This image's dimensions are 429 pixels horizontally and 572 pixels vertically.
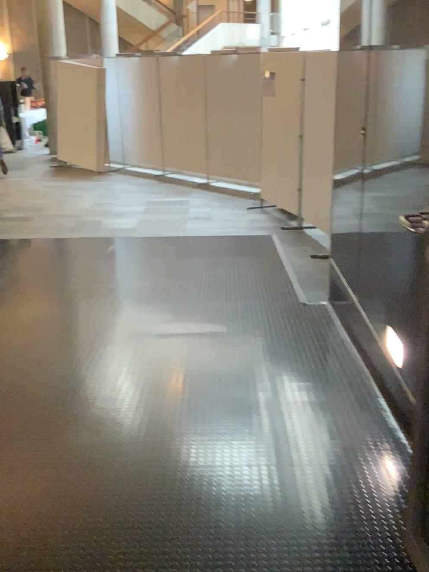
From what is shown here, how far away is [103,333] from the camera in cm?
446

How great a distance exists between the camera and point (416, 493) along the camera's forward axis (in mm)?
2074

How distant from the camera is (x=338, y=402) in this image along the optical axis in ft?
11.2

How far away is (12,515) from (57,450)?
1.59 feet

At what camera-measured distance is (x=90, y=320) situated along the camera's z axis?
467cm

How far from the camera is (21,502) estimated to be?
8.40 ft

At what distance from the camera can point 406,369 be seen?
79.4 inches

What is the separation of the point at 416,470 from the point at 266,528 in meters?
0.61

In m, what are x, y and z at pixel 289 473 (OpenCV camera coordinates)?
(0.29, 0.74, 2.75)

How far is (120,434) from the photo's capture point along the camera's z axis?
122 inches

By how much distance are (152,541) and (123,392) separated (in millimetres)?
1287

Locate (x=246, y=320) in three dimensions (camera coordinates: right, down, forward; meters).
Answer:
(0.21, 0.23, 4.64)

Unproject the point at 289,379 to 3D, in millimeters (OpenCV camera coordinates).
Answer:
(395, 494, 3690)

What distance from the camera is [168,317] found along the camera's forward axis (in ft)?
15.5

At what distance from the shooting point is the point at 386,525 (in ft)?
7.87
